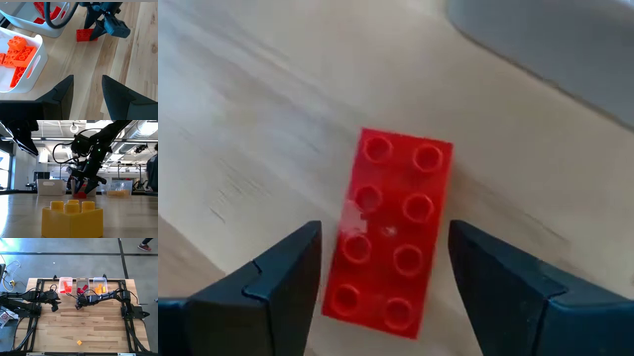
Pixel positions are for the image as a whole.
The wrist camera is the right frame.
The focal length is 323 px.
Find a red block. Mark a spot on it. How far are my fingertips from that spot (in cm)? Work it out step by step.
Where the fingertips would meet: at (390, 234), depth ≈ 10.9 cm
Red block: at (389, 234), depth ≈ 10.4 cm
Ahead = object depth - fingertip depth = 10.4 - 10.9 = -0.5 cm
Right of the fingertips ≈ -0.1 cm
Down from the fingertips ≈ -0.1 cm
Straight-line distance = sqrt(ahead^2 + right^2 + down^2) = sqrt((-0.5)^2 + (-0.1)^2 + (-0.1)^2) = 0.5 cm
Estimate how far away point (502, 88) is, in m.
0.128
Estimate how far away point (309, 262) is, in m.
0.087
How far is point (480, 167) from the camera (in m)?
0.125
